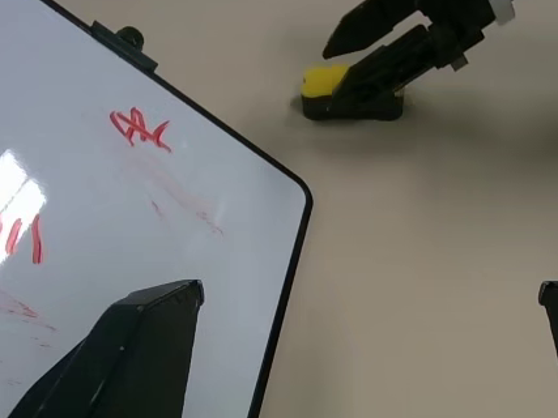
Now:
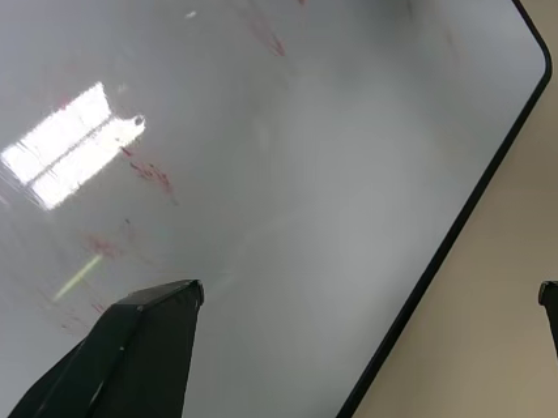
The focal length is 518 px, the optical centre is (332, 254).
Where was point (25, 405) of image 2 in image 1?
on the gripper
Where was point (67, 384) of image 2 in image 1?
on the gripper
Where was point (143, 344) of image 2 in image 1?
on the gripper
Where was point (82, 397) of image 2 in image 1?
on the gripper
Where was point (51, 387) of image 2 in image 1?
on the gripper
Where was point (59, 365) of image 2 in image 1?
on the gripper
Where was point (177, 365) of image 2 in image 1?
on the gripper
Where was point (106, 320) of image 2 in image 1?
on the gripper
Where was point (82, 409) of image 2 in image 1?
on the gripper
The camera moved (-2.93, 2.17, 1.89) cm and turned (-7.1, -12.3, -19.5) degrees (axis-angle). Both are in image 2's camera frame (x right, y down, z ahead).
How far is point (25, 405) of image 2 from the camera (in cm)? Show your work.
Match in image 1: it moves with the camera, so can't triangulate
Depth ~ 6.2 cm
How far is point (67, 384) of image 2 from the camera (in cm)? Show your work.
Match in image 1: it moves with the camera, so can't triangulate
Depth ~ 6.3 cm
